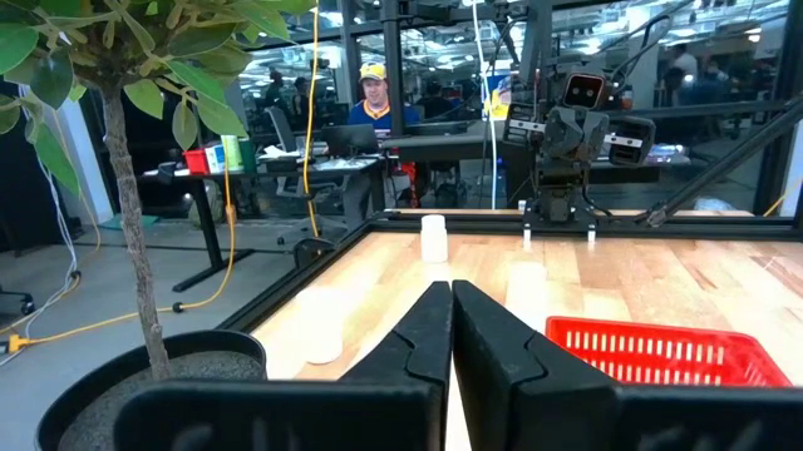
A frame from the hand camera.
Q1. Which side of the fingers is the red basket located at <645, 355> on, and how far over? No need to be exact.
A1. 19 cm to the right, roughly.

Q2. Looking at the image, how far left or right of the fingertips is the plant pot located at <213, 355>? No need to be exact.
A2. 15 cm to the left to line up with the plant pot located at <213, 355>.

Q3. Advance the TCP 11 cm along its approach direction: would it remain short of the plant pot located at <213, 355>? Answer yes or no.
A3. yes

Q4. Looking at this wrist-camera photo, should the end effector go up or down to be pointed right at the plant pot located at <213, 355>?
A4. Down.

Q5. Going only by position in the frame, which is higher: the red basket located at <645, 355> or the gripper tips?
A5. In the frame, the gripper tips appear higher than the red basket located at <645, 355>.

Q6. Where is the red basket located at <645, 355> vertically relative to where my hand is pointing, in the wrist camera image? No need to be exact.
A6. You need 16 cm down.

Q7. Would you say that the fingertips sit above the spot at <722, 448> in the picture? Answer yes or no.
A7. Yes.

